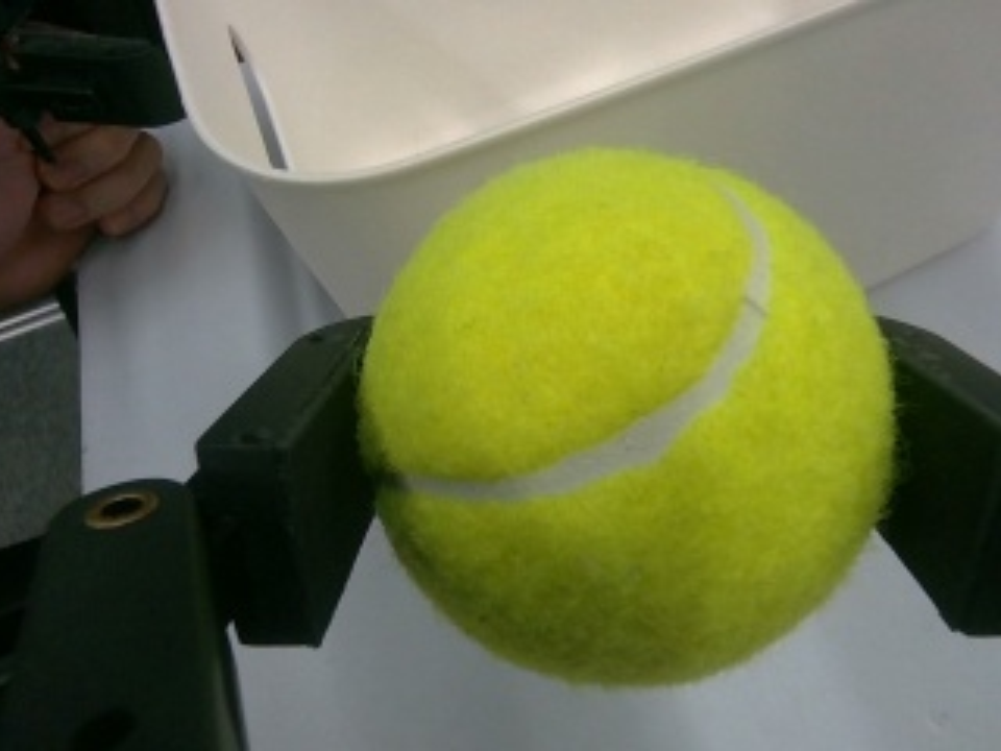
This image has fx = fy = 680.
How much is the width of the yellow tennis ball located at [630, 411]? The true width of the yellow tennis ball located at [630, 411] is 6.3 centimetres.
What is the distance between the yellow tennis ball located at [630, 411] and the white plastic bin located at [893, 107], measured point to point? The straight-line distance between the yellow tennis ball located at [630, 411] and the white plastic bin located at [893, 107] is 13.2 centimetres.
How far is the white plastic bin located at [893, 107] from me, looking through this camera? The white plastic bin located at [893, 107] appears at a camera distance of 15.8 centimetres.
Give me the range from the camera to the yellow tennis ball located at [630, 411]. The z-distance from the camera to the yellow tennis ball located at [630, 411] is 6.8 centimetres.
